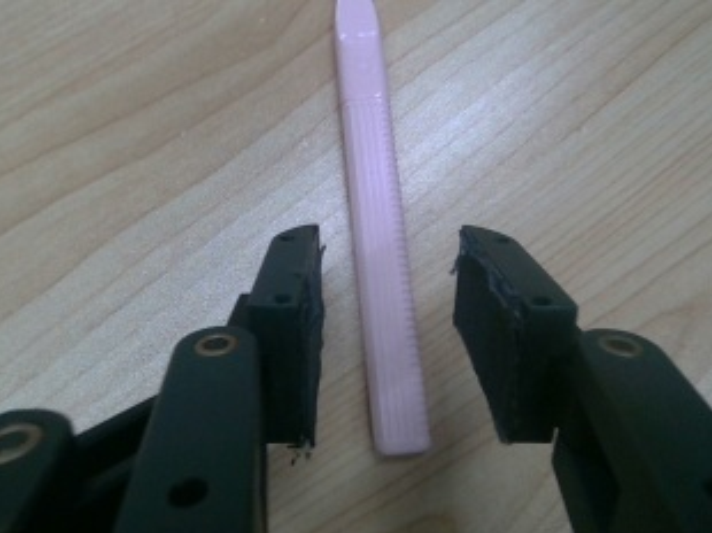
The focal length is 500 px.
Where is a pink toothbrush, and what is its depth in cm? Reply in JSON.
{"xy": [396, 396], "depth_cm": 11.5}
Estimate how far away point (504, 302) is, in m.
0.081
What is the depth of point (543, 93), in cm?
13.9
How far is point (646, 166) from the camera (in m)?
0.136
